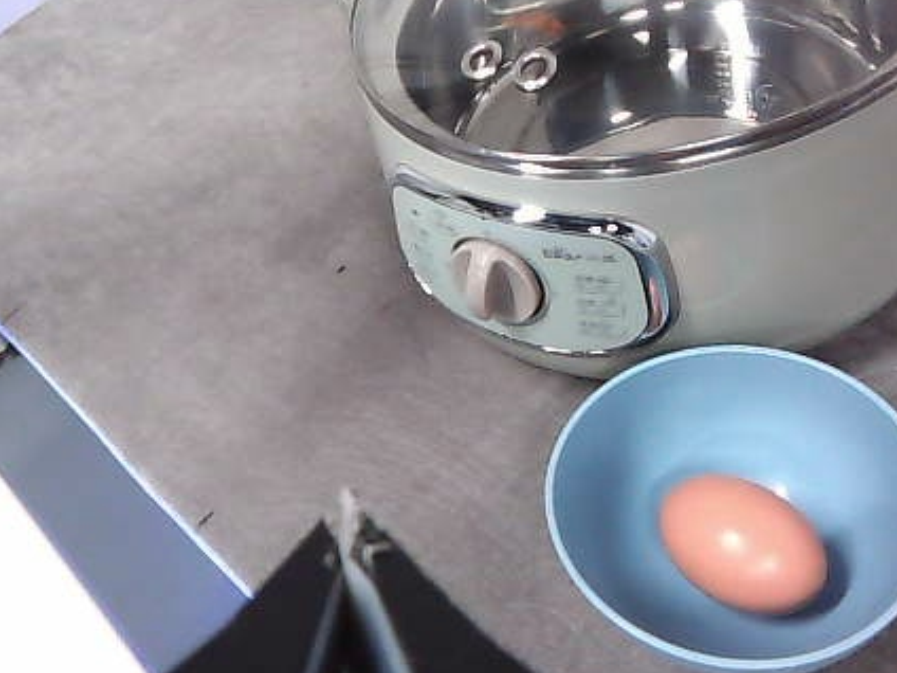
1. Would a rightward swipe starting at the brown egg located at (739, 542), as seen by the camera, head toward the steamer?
no
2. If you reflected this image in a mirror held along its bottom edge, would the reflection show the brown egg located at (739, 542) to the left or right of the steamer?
right
